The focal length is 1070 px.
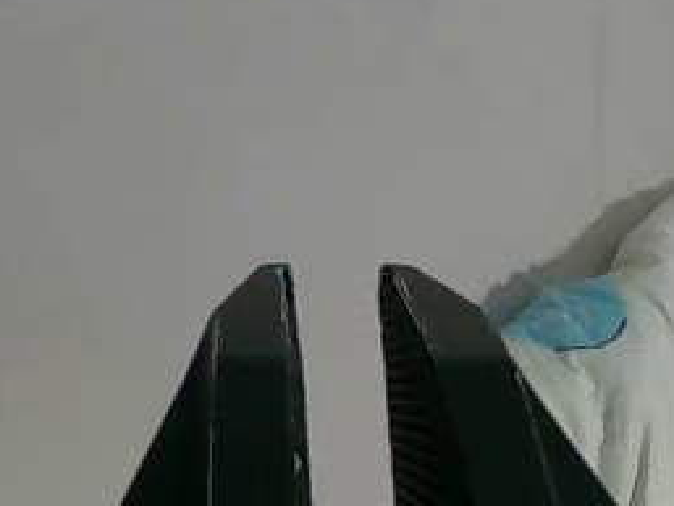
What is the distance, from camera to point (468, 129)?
0.569 meters

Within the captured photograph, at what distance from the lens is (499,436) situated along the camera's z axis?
3.24 inches

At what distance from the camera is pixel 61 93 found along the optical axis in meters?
0.368

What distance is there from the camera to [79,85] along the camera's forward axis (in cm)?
37.5

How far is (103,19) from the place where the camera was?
1.287 feet

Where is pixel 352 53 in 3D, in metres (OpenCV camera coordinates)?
(0.007, -0.097, 0.507)

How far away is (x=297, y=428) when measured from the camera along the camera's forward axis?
3.25 inches

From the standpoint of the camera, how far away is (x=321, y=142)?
470 millimetres

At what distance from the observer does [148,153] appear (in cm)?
39.1

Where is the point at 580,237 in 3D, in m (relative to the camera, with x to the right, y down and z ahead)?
(0.142, -0.011, 0.638)

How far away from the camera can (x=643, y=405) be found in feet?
1.633
